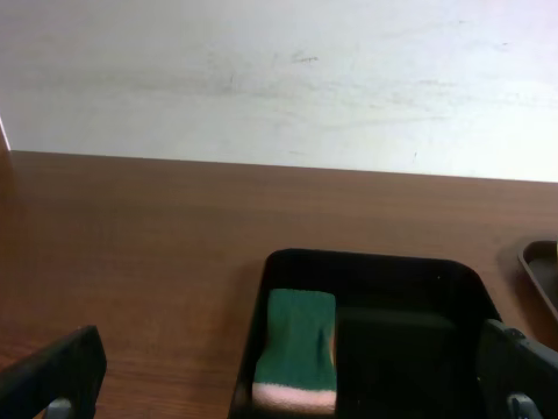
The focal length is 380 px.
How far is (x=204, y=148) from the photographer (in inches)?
25.51

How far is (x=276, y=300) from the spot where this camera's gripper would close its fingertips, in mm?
228

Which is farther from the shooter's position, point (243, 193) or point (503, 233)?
point (243, 193)

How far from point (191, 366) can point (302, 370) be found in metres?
0.091

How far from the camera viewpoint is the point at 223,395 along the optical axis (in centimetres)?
27.3

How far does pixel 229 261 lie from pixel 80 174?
1.126 ft

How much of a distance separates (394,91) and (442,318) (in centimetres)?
36.0

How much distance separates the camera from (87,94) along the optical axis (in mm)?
627

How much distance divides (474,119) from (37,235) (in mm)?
622

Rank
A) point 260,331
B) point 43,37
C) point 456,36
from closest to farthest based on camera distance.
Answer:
point 260,331, point 456,36, point 43,37

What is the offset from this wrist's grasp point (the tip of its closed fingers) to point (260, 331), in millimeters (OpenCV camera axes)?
(-17, 62, 203)

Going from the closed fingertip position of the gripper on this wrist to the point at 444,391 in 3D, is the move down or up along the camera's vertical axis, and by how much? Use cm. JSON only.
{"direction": "down", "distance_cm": 10.2}

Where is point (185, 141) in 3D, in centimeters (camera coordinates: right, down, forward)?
(-15.8, -11.5, 64.6)

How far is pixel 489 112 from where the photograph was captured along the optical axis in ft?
1.844

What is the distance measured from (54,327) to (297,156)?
0.424 metres

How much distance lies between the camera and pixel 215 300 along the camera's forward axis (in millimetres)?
359

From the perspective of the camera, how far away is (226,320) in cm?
33.7

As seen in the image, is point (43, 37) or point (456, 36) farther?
point (43, 37)

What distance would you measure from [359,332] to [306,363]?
7.6 centimetres

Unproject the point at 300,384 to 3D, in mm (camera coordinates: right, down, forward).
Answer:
(15, 119, 256)

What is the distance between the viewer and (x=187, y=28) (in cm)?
56.0

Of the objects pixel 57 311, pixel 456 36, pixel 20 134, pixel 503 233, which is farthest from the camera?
pixel 20 134

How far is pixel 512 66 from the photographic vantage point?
52.9 centimetres

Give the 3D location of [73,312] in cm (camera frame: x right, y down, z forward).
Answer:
(-18.4, 9.2, 34.3)

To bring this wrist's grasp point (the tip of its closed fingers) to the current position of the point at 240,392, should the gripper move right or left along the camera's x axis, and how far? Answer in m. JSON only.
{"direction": "left", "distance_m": 0.028}

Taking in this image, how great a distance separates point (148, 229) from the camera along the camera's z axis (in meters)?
0.465
